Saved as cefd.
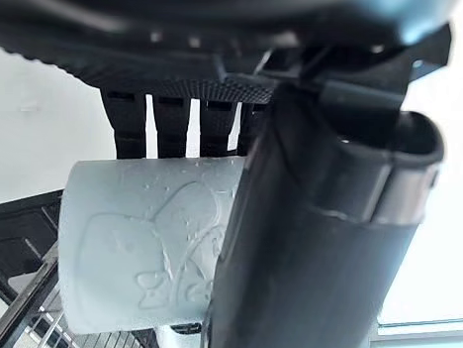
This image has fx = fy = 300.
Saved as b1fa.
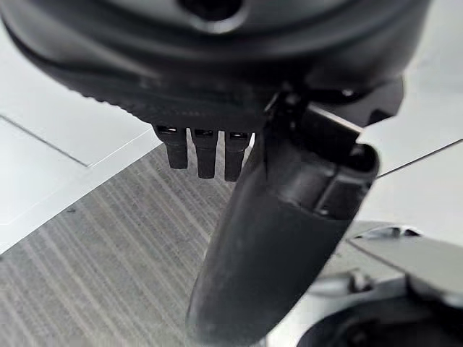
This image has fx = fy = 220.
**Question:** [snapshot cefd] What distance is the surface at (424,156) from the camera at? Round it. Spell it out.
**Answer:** two inches

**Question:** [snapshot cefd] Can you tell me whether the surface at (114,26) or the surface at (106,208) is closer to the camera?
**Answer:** the surface at (114,26)

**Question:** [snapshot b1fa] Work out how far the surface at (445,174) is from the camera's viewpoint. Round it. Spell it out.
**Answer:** nine inches

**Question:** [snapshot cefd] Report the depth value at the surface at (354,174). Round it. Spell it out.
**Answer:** two inches

